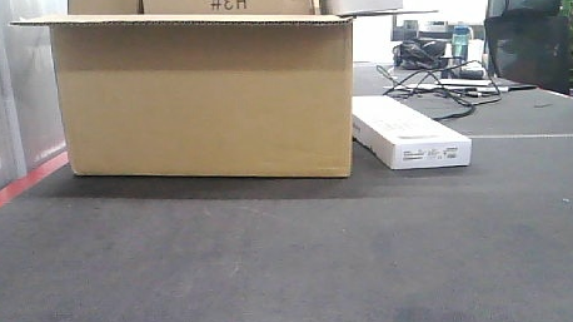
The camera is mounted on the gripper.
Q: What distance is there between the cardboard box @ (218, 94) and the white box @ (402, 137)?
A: 34 cm
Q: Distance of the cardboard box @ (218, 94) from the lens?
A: 94 cm
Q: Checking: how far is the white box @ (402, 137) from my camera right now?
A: 108 cm
